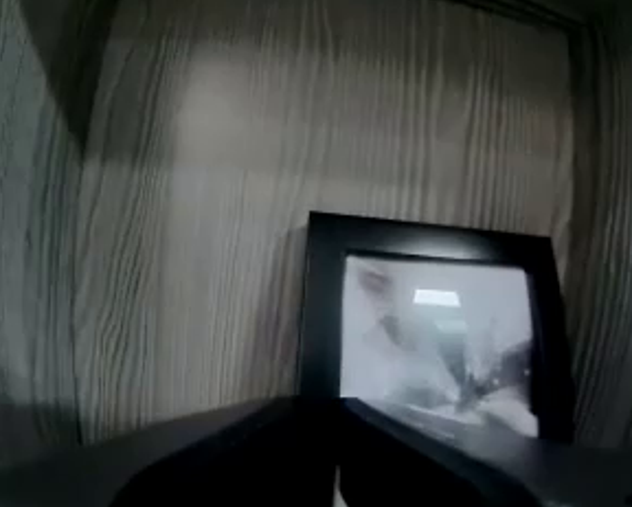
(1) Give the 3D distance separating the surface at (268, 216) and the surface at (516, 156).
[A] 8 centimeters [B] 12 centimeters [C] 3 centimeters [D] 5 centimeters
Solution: B
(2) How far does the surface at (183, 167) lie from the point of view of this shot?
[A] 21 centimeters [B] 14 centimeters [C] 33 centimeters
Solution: B
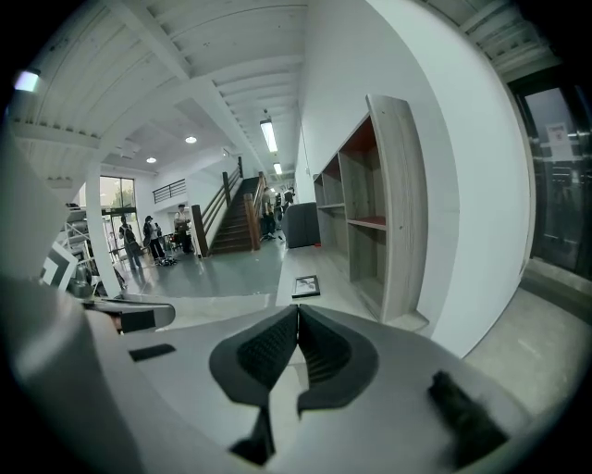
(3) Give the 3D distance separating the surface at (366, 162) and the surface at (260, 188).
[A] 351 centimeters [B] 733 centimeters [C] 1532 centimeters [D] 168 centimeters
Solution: A
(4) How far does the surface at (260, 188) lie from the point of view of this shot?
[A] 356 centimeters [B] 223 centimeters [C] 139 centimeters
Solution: A
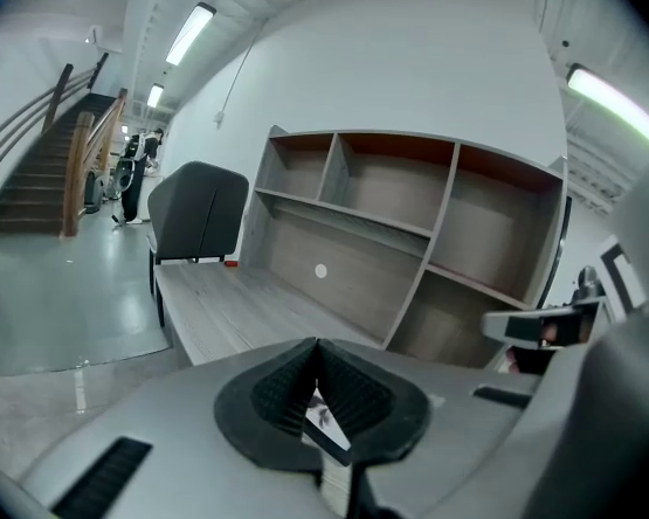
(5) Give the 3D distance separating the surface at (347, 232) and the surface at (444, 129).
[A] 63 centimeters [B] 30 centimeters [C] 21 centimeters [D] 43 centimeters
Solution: D
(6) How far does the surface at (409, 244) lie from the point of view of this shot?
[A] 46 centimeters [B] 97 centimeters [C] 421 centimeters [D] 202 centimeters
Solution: A
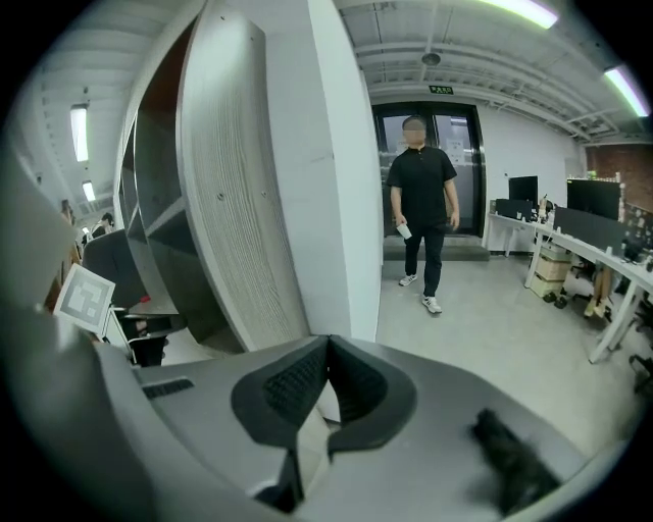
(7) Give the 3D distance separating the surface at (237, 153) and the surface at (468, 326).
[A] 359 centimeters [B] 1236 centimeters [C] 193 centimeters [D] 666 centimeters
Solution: C
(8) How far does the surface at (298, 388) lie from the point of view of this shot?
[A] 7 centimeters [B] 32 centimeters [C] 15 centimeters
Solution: A
